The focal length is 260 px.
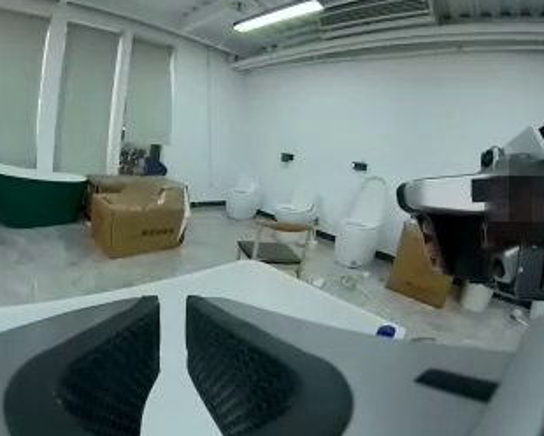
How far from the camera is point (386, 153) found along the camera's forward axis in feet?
11.346

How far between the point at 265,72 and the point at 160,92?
6.445ft

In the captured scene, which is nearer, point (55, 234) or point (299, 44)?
point (55, 234)

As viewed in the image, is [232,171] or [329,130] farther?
[232,171]

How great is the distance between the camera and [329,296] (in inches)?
45.84

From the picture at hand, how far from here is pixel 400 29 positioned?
2.640 metres

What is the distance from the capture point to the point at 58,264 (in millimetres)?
1713

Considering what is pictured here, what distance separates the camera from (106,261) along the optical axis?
2.039 m

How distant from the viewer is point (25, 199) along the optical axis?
1.878 metres

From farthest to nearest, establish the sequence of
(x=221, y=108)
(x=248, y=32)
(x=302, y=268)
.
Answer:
(x=221, y=108) → (x=248, y=32) → (x=302, y=268)

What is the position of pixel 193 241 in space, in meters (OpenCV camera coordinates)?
(-0.865, 0.290, 2.989)

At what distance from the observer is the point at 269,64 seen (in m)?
4.298

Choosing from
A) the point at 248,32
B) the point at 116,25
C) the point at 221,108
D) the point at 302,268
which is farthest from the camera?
the point at 221,108

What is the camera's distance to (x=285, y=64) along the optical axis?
4109mm

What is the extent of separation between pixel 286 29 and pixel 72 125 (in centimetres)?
341.6

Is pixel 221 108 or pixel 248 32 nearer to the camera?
pixel 248 32

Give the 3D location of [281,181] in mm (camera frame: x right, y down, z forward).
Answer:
(168, -579, 4477)

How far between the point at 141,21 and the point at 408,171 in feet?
13.537

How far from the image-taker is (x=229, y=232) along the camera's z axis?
3566mm

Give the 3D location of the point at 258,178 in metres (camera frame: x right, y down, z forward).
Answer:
(-0.214, -0.685, 4.748)

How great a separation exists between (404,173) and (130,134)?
144.31 inches

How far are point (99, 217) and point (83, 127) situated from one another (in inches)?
62.54

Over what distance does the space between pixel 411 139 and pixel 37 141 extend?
4636 mm
